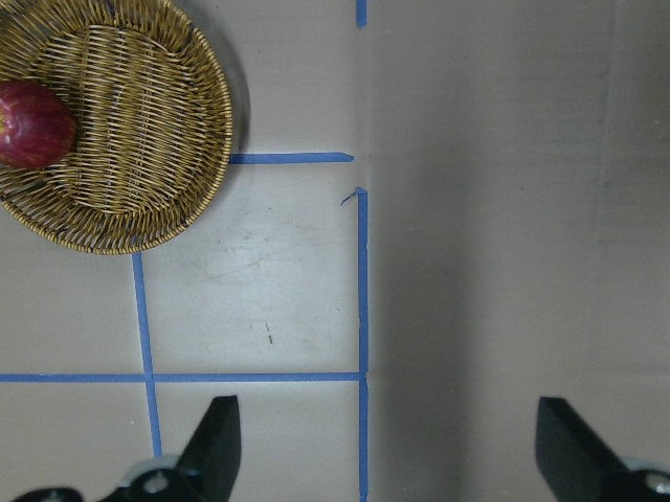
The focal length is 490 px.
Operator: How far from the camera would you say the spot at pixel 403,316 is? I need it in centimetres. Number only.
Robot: 52.3
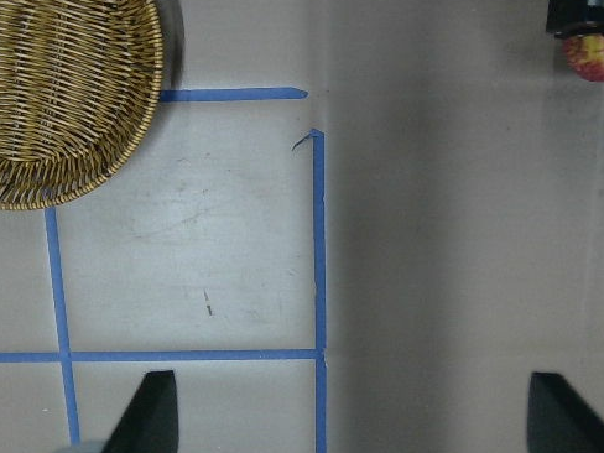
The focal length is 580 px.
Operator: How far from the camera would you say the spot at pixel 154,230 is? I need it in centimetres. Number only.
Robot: 51.3
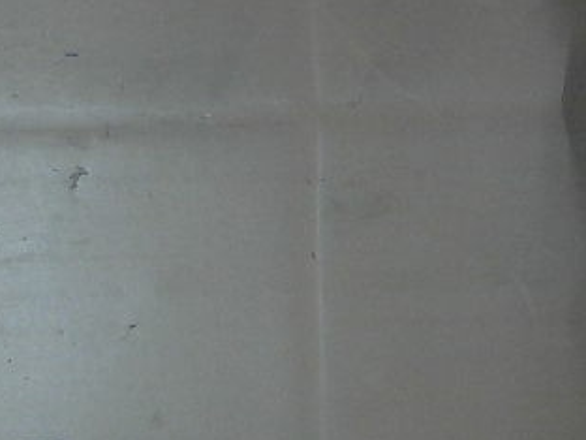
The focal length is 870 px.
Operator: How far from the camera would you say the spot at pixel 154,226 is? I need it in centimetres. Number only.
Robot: 43.5
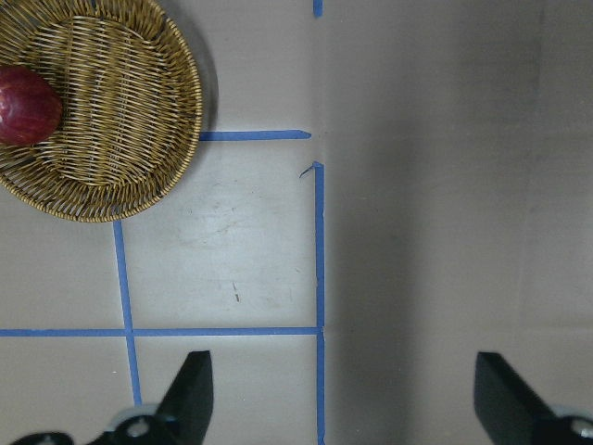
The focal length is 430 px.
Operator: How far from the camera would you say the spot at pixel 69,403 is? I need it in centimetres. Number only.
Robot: 56.9
